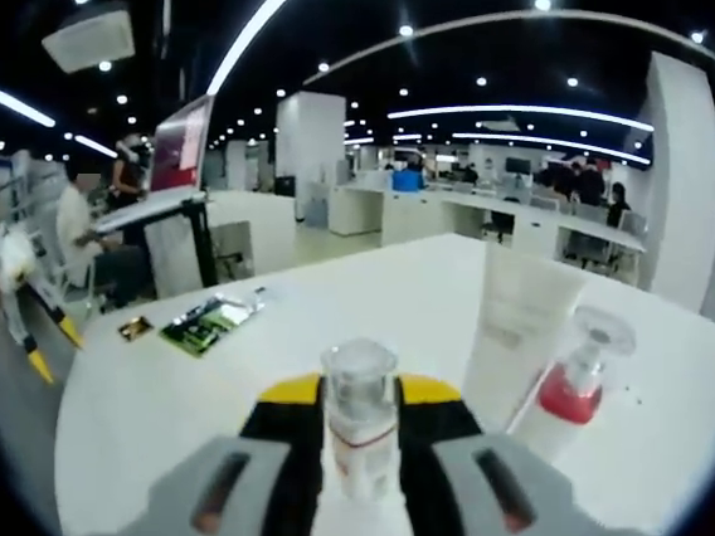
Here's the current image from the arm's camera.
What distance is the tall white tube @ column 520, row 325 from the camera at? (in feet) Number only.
0.4
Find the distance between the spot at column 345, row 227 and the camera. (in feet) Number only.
12.4
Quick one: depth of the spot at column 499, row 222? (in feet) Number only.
9.1
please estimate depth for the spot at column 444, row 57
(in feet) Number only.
8.7
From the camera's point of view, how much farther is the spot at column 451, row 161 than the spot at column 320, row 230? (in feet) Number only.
2.8
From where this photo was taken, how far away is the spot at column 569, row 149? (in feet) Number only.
12.9
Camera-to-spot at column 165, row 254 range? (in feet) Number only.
4.5
